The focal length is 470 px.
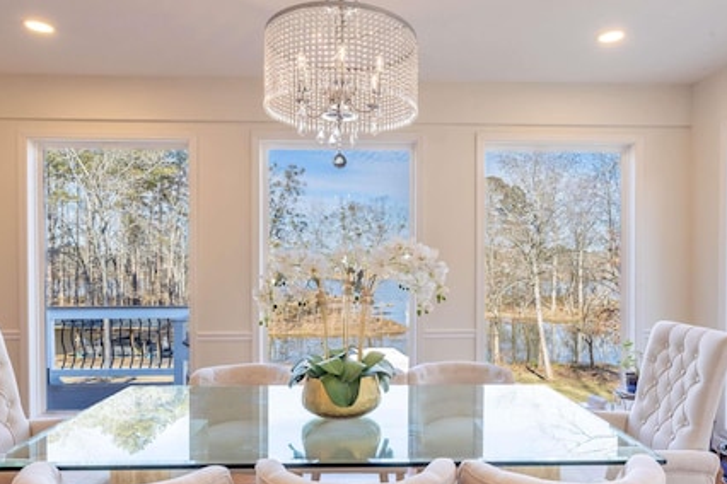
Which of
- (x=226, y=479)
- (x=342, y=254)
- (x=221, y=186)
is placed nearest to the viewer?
(x=226, y=479)

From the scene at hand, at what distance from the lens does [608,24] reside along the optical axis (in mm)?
2780

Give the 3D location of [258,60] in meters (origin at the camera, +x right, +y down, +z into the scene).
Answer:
(-0.69, -1.19, 3.27)

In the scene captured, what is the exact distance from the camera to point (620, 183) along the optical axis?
3.74m

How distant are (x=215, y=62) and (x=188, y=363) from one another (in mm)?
2176

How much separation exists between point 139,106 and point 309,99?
2.08 meters

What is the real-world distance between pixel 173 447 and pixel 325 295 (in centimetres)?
78

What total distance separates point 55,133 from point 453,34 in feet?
9.36

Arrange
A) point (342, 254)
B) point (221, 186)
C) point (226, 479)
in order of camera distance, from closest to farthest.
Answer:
point (226, 479) → point (342, 254) → point (221, 186)

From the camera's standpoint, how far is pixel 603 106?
11.9 feet

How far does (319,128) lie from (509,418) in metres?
1.55

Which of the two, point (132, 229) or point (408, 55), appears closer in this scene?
point (408, 55)

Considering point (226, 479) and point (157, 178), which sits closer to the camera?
point (226, 479)

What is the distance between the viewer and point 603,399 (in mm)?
3398

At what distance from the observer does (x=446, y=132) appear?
361 cm

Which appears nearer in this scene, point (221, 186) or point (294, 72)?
point (294, 72)

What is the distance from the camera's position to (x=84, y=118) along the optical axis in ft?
11.6

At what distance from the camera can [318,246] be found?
3667 millimetres

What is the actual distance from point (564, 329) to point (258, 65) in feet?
9.79

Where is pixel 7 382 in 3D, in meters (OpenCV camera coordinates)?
(-1.60, 0.64, 2.12)

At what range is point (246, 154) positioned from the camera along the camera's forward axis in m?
3.56

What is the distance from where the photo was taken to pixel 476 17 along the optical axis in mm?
2724

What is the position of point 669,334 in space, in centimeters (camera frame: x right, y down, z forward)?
(143, 44, 215)
